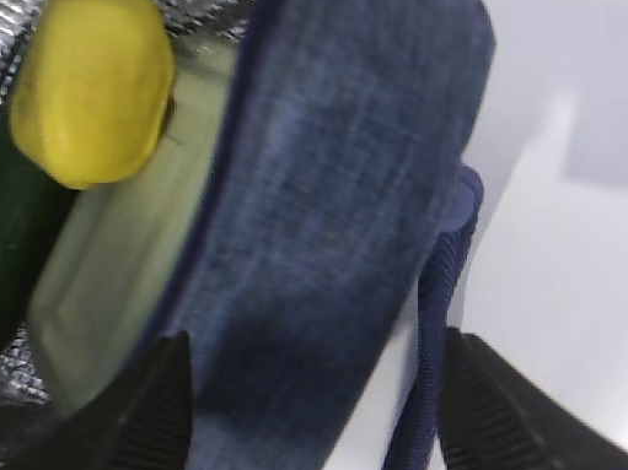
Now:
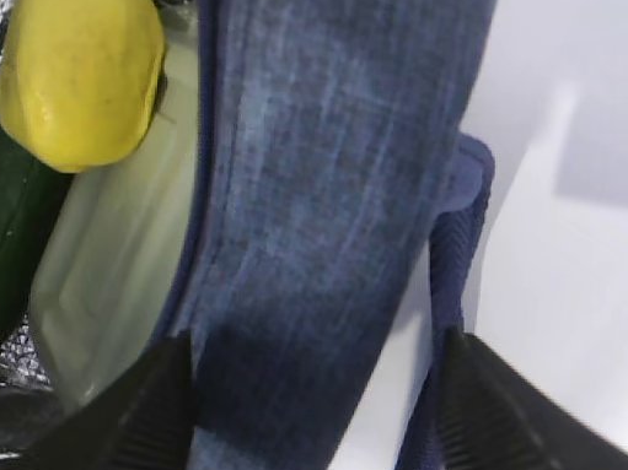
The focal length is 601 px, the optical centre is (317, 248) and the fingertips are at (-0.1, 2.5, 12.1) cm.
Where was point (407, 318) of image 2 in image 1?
[400, 330]
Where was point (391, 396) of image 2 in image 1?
[377, 408]
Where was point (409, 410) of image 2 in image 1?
[395, 420]
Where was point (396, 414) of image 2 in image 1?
[381, 423]
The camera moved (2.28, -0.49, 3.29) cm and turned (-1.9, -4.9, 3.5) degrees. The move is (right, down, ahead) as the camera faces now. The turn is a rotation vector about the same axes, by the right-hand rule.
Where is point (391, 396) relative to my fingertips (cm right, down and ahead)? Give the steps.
Match in image 1: (377, 408)
Lens distortion: small
Corrected for the turn = (377, 408) rotated by (1.9, 4.9, -3.5) degrees = (438, 383)
Parallax in x = 438 - 391 = 47 px
Pixels from centre = 438 - 317 = 121 px
Depth = (focal length * move right - pixels from centre * move ahead) / parallax = (601 * 2.28 - 121 * 3.29) / 47 = (1370.28 - 398.09) / 47 = 972.19 / 47 = 20.7 cm
Right of the camera = (x - centre x) * depth / focal length = (391 - 317) * 20.7 / 601 = 2.5 cm
Down from the camera = (y - centre y) * depth / focal length = (396 - 248) * 20.7 / 601 = 5.1 cm
Offset = (right, down, depth) - fingertips = (2.5, 5.1, 20.7) - (-0.1, 2.5, 12.1) = (2.6, 2.6, 8.6) cm
If I closed now, would that point be between the fingertips? no
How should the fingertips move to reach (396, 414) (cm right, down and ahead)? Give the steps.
Match in image 1: (381, 423)
Lens distortion: small
Corrected for the turn = (381, 423) rotated by (1.9, 4.9, -3.5) degrees = (443, 398)
Parallax in x = 443 - 396 = 47 px
Pixels from centre = 443 - 317 = 126 px
Depth = (focal length * move right - pixels from centre * move ahead) / parallax = (601 * 2.28 - 126 * 3.29) / 47 = (1370.28 - 414.54) / 47 = 955.74 / 47 = 20.3 cm
Right of the camera = (x - centre x) * depth / focal length = (396 - 317) * 20.3 / 601 = 2.7 cm
Down from the camera = (y - centre y) * depth / focal length = (414 - 248) * 20.3 / 601 = 5.6 cm
Offset = (right, down, depth) - fingertips = (2.7, 5.6, 20.3) - (-0.1, 2.5, 12.1) = (2.8, 3.1, 8.2) cm
If I closed now, would that point be between the fingertips? no
